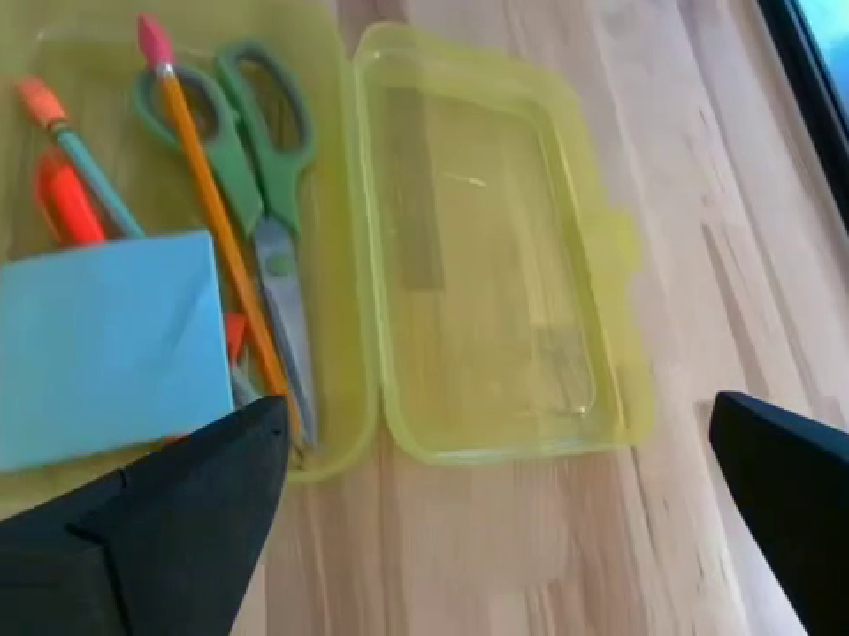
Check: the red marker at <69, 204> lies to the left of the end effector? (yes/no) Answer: Yes.
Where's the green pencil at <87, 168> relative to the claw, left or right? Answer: Left.
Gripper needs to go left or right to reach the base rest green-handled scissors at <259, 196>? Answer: Left.
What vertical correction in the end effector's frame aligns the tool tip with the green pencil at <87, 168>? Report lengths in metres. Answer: 0.032 m up.
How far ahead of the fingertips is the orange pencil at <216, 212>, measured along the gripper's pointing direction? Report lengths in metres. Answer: Approximately 0.143 m.
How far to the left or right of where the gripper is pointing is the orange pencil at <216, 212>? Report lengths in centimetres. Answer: 11.1 cm left.
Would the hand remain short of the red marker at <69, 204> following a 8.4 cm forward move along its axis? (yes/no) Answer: Yes.
